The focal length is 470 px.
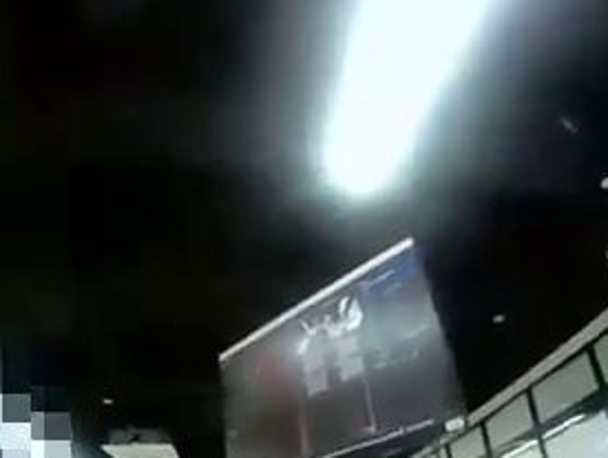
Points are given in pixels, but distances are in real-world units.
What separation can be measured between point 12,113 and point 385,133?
1707 millimetres

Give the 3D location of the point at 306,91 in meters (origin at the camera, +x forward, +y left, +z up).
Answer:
(1.996, 0.001, 0.607)

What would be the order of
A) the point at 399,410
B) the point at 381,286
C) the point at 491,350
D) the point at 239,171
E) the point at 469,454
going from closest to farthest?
1. the point at 399,410
2. the point at 381,286
3. the point at 239,171
4. the point at 491,350
5. the point at 469,454

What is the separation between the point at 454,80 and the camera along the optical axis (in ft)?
6.41

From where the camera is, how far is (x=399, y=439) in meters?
0.69

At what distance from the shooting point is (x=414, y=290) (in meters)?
0.78

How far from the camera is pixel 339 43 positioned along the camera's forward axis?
1.83 meters

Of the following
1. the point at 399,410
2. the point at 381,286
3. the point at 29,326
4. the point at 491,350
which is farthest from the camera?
the point at 491,350

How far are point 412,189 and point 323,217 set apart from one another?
1.623ft

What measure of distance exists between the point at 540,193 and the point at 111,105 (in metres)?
2.25

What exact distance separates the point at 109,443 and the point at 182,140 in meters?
3.65

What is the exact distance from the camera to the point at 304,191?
7.882 feet

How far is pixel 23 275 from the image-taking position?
2606mm

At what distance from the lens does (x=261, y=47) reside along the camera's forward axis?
6.026 feet

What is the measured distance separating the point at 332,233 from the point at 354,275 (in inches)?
67.81

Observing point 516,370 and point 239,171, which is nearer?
point 239,171

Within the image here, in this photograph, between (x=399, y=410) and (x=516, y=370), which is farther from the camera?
(x=516, y=370)

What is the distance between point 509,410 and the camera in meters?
4.43

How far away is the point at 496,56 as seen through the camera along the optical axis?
1.85 m

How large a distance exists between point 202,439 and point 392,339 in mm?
4349

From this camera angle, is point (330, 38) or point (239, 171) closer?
point (330, 38)

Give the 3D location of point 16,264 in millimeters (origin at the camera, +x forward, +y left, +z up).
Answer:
(2541, 1795, -101)

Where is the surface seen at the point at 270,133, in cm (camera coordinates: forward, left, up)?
(215.0, 15.7, 44.7)
